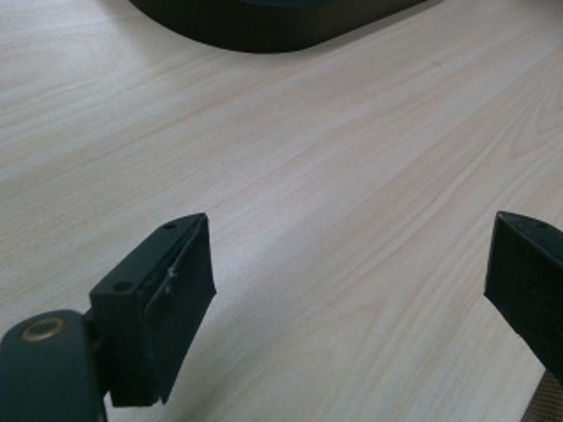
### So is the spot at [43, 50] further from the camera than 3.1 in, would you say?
Yes.

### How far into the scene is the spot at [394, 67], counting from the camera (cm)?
24.1 cm.

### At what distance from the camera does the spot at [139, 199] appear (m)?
0.158 m.

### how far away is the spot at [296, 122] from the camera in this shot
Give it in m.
0.198 m.

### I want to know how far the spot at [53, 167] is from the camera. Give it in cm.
15.7 cm.

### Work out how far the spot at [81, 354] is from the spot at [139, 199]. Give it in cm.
10.6 cm.

